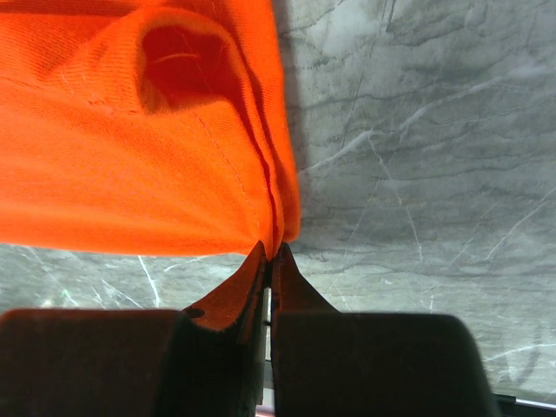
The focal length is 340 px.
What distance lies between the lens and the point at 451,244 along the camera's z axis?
0.411 ft

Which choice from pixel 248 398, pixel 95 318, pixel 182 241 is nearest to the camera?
pixel 95 318

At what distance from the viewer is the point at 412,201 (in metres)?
0.11

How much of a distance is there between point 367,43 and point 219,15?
3.4cm

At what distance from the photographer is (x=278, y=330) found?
0.03 metres

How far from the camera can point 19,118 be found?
0.11 meters

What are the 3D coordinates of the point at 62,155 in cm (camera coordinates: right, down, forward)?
(-8.1, -1.9, 12.4)

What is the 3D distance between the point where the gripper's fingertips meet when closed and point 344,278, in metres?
0.04

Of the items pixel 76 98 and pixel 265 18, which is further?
pixel 76 98

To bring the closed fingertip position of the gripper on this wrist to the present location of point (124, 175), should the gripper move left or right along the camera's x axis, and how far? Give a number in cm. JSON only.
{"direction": "left", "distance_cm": 5.4}

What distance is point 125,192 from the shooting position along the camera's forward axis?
13.4cm

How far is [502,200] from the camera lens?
4.06 inches

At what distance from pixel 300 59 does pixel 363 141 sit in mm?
29

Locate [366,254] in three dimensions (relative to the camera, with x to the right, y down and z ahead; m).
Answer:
(0.034, 0.020, 0.142)

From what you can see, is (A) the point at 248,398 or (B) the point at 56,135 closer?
(A) the point at 248,398

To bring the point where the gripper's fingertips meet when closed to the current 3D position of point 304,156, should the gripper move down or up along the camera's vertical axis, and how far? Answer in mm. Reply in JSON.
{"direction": "up", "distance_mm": 34}

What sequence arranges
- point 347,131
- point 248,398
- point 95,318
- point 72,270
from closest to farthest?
point 95,318 → point 248,398 → point 347,131 → point 72,270

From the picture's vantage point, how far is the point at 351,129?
0.306 feet

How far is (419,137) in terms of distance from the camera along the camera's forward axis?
0.09 metres

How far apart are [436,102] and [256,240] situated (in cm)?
8.6

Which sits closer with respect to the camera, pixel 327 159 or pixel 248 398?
pixel 248 398

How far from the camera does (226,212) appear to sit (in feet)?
0.43

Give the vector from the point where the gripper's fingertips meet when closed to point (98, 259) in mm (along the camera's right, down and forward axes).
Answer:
(-106, 13, 54)

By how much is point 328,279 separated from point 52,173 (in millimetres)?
127

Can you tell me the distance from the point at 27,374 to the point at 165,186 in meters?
0.10

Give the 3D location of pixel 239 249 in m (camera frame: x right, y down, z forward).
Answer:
(-0.020, 0.019, 0.151)

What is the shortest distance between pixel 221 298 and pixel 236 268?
91 mm
